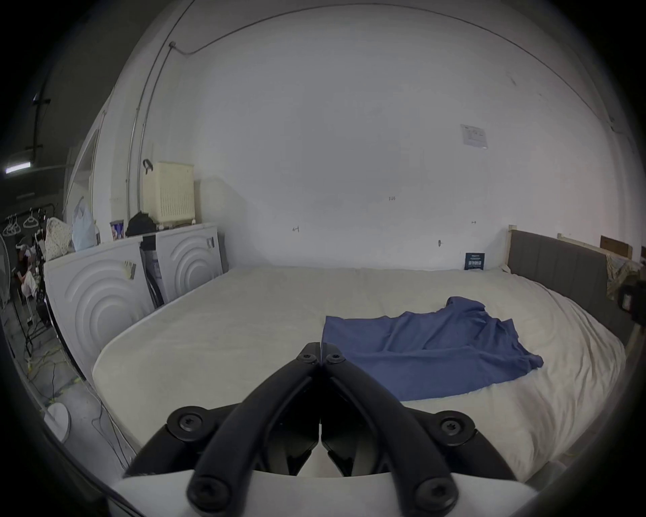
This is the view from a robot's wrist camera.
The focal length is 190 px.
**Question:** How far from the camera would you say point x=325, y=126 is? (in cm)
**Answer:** 109.2 cm.

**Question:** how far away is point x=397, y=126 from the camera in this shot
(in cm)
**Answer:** I'd estimate 100.6 cm.

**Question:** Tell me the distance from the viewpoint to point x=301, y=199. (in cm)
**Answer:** 124.4 cm.

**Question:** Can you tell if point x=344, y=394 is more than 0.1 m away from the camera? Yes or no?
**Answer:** No.

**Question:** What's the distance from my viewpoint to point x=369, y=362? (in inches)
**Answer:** The depth is 16.6 in.

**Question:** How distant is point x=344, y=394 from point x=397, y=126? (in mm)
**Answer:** 1410 mm

